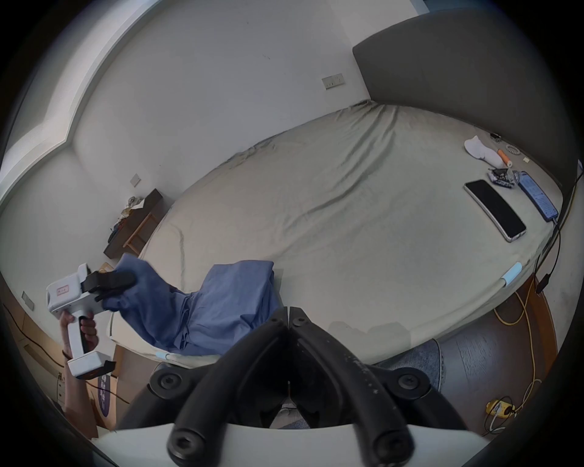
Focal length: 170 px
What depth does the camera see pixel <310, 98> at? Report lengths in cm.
109.4 centimetres
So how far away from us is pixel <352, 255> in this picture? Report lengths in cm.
26.0 centimetres
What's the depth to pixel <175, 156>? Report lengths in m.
1.304 metres
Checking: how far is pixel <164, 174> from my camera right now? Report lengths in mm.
1403 millimetres
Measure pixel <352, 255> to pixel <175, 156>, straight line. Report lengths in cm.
177.8 centimetres
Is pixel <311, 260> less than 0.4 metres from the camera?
yes
